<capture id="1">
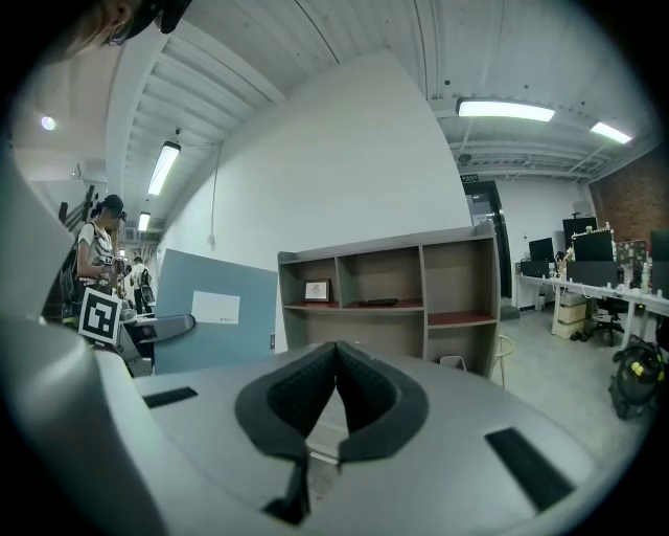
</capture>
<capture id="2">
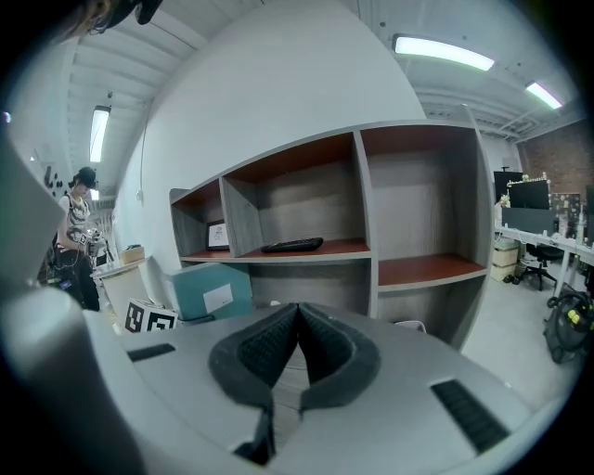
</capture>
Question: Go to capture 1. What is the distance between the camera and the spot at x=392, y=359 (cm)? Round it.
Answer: 8 centimeters

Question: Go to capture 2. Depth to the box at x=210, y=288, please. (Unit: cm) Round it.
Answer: 31 centimeters

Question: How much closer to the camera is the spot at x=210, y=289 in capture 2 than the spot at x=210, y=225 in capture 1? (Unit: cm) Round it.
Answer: 104 centimeters

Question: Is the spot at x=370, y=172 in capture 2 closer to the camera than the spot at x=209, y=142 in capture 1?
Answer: yes

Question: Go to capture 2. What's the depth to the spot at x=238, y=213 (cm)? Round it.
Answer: 35 centimeters

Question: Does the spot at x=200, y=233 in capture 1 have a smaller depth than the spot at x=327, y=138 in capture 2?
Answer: no

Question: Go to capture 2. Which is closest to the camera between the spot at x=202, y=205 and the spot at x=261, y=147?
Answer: the spot at x=261, y=147

